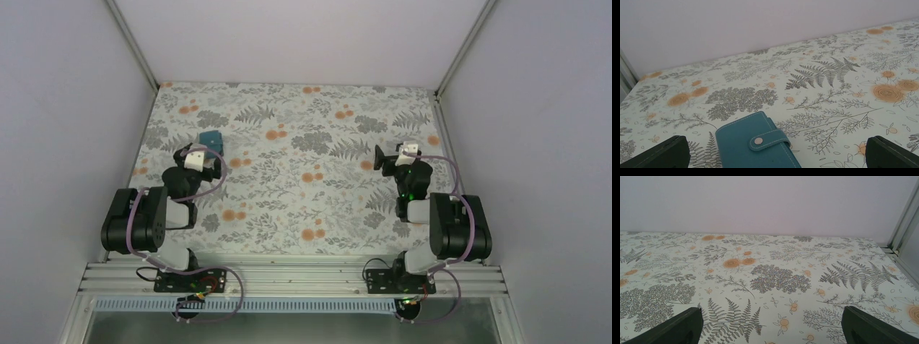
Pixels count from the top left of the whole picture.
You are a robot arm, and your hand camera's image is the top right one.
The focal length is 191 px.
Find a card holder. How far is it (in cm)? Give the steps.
Pixel: (760, 154)
Edge pixels: (721, 161), (790, 145)
Apparent size = sqrt((790 - 721)**2 + (161 - 145)**2) = 71 px
Physical size ~ 8.0 cm
Depth = focal length * physical size / apparent size = 191 * 8.0 / 71 = 21.5 cm
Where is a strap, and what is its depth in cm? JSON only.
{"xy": [775, 137], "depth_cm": 22.2}
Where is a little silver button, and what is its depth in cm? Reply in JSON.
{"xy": [758, 141], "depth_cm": 22.0}
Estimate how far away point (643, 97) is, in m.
0.382
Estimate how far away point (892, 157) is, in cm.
7.4
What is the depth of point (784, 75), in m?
0.377
